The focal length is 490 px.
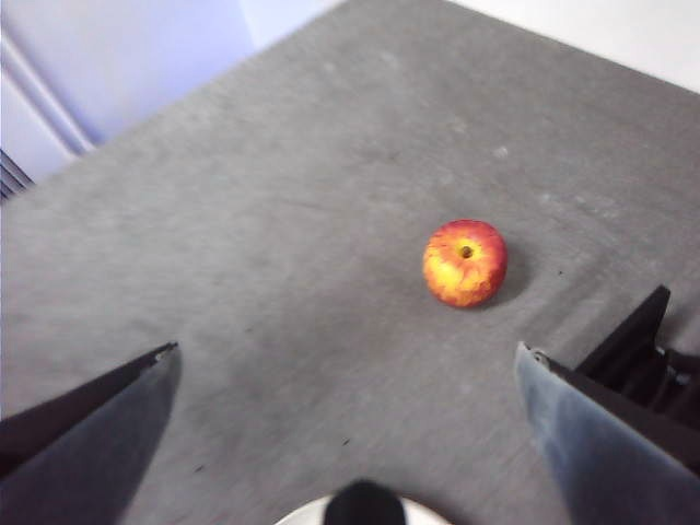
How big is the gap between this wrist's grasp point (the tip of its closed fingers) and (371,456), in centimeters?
27.7

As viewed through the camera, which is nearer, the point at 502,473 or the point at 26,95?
the point at 502,473

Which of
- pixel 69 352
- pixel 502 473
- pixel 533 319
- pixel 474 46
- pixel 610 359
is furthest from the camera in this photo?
pixel 474 46

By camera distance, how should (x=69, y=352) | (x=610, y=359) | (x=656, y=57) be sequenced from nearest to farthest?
(x=610, y=359)
(x=69, y=352)
(x=656, y=57)

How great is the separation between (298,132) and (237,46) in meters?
0.895

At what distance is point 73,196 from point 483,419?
56.1 centimetres

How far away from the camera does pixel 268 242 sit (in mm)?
524

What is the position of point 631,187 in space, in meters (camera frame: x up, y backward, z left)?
(0.069, -0.470, -0.258)

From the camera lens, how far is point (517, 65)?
1.978ft

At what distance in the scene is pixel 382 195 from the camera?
52.9 centimetres

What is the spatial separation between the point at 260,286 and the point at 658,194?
0.388m

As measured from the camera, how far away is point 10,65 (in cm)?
110.8

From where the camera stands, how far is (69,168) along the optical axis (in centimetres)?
66.6

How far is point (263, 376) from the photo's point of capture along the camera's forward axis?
43.7cm

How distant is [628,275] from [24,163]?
4.565 feet

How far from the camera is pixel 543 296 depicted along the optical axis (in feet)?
1.396

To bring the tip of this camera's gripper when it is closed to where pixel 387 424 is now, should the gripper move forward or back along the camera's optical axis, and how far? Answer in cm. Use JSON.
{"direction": "forward", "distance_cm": 25.8}

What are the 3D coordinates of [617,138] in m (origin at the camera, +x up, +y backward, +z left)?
(0.125, -0.506, -0.264)

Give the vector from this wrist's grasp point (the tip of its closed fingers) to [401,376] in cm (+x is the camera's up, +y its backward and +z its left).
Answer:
(-7.1, -27.8, -3.6)

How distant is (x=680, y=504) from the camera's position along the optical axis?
78 mm

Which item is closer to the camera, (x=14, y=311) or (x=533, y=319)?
(x=533, y=319)

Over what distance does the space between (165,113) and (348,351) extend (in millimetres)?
470

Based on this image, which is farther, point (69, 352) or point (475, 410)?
point (69, 352)

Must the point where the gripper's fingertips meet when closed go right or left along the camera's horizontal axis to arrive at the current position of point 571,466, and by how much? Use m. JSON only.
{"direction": "right", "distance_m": 0.046}

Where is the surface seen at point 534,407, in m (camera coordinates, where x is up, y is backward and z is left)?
(-0.036, -0.122, -0.043)

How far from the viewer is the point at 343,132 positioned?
0.598m

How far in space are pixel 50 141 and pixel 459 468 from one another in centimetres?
132.3
